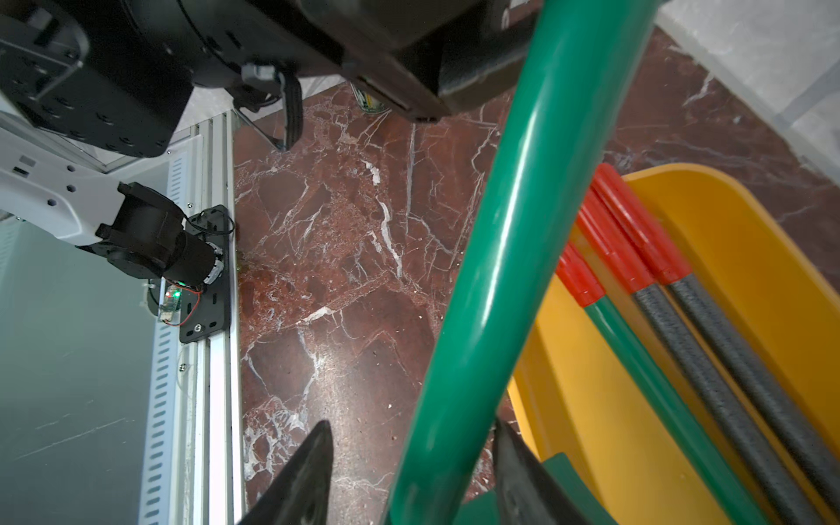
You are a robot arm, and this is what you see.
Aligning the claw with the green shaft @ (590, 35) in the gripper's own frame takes 0.03 meters right and 0.10 meters up.
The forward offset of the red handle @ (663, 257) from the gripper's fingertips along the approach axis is 0.16 meters.
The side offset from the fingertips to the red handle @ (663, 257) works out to 0.21 meters right.
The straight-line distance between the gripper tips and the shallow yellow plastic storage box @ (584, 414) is 0.27 meters.
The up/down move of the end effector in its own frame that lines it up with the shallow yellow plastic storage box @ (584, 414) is 0.16 meters down.
